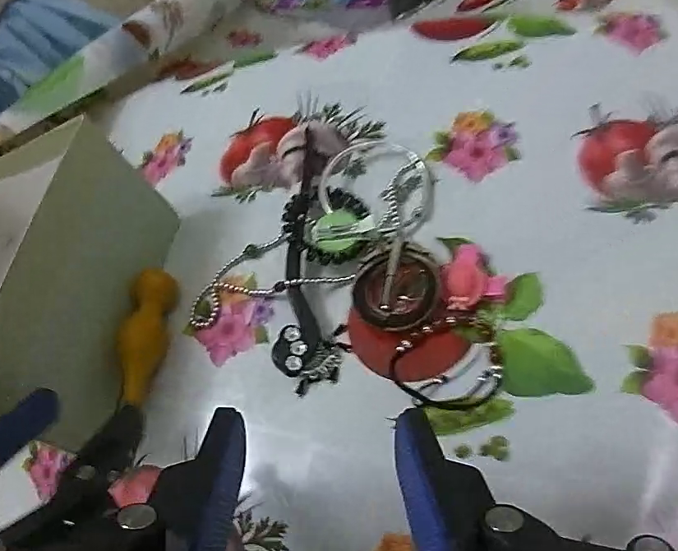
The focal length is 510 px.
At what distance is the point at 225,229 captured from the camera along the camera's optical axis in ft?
1.061

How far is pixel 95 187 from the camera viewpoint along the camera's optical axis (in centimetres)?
26.5

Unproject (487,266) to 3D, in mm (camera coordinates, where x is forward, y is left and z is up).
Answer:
(261, -79, 5)

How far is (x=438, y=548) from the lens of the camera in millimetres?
73

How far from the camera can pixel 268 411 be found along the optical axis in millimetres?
255

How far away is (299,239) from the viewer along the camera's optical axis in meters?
0.285

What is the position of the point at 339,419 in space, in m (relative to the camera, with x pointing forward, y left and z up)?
(0.243, -0.001, -0.071)

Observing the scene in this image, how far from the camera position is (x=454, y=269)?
254mm

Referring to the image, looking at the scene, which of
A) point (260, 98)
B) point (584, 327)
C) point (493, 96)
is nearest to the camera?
point (584, 327)

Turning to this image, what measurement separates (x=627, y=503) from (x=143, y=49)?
582 millimetres

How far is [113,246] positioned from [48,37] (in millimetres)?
469

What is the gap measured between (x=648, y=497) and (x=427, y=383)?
0.122m

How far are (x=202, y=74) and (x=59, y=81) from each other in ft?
0.474

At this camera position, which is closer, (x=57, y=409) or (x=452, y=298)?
(x=57, y=409)

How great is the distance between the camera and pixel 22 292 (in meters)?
0.215

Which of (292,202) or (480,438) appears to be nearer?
(480,438)

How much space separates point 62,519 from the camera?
12.8 centimetres

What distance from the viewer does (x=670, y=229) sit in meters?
0.229

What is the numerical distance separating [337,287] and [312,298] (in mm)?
15

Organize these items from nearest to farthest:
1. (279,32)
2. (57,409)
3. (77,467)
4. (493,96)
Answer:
(77,467) < (57,409) < (493,96) < (279,32)

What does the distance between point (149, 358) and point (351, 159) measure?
0.579 ft

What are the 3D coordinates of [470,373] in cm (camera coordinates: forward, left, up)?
(23.5, -6.4, -4.7)

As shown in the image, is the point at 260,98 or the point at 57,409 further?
the point at 260,98
